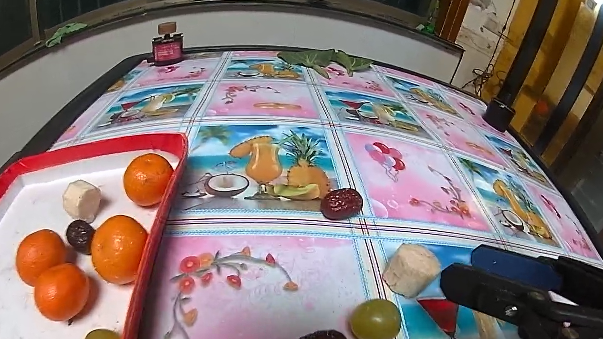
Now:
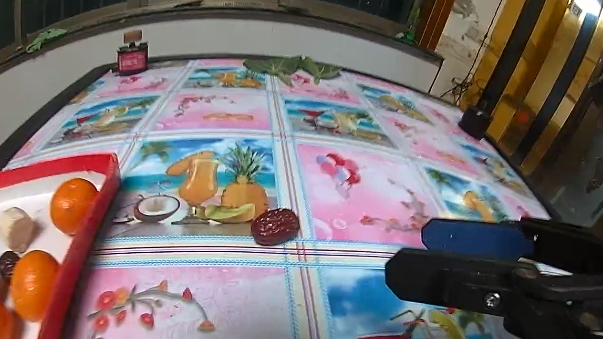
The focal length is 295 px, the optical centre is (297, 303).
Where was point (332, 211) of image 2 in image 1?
[385, 193]
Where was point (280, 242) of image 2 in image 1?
[346, 217]
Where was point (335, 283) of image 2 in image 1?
[395, 254]
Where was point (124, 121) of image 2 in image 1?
[174, 107]
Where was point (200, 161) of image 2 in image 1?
[260, 145]
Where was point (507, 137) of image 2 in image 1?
[529, 127]
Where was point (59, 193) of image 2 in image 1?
[135, 166]
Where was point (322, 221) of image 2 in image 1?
[378, 201]
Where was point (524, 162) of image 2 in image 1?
[545, 152]
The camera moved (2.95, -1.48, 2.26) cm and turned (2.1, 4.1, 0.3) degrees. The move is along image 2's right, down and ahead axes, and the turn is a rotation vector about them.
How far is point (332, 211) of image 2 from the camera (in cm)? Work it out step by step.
Match in image 1: (385, 193)
Lens distortion: too large to triangulate
Depth ~ 20.4 cm
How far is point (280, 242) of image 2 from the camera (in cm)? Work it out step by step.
Match in image 1: (346, 217)
Lens distortion: small
With the camera's turn undone = (346, 217) rotated by (-2.1, -4.1, -0.3) degrees = (324, 229)
Parallax in x = 324 - 280 = 44 px
Pixels from centre = 324 - 297 = 27 px
Depth = (focal length * move right - pixels from centre * move ahead) / parallax = (295 * 2.95 - 27 * 2.26) / 44 = (870.25 - 61.02) / 44 = 809.23 / 44 = 18.4 cm
